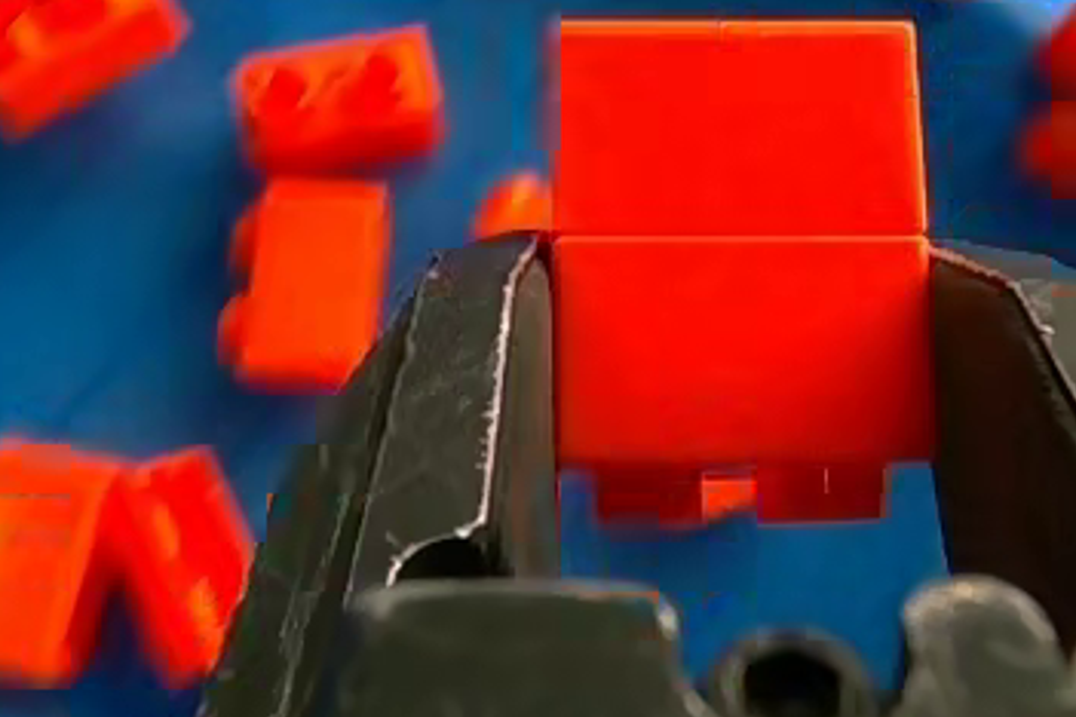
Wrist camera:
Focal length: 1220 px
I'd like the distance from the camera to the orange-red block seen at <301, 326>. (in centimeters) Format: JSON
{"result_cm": 16.9}
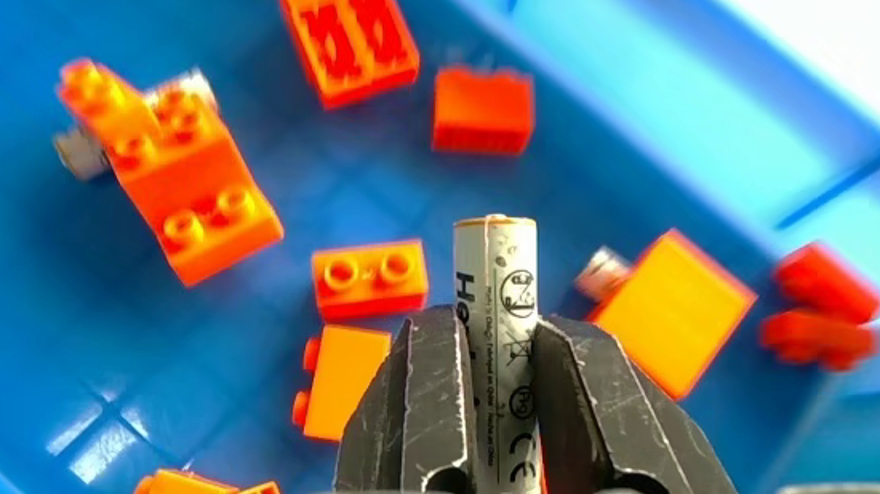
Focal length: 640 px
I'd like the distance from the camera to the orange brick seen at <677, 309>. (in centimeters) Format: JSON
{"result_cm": 17.7}
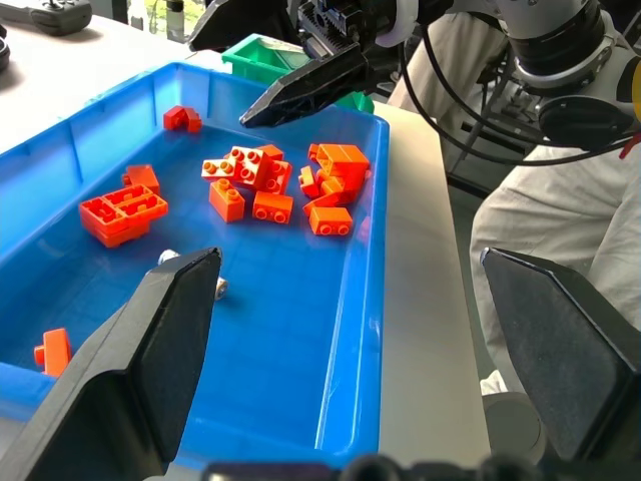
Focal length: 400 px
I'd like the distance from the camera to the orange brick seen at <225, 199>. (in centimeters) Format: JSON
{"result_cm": 30.4}
